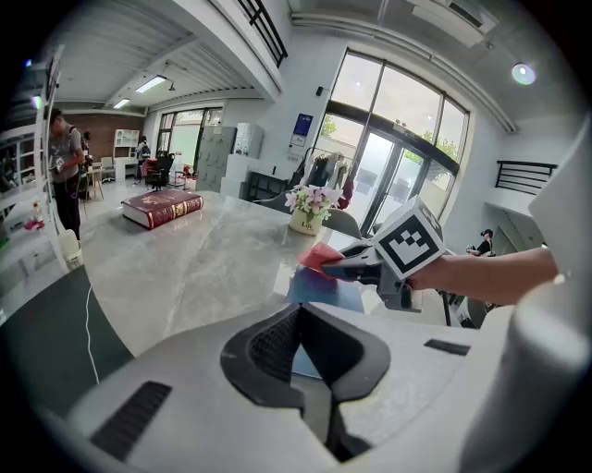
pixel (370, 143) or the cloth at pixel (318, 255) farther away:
pixel (370, 143)
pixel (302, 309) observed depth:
0.1 m
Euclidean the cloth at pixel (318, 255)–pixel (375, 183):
3.4 m
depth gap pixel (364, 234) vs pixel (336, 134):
0.6 m
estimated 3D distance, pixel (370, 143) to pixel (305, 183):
1.8 m
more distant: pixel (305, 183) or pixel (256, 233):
pixel (305, 183)
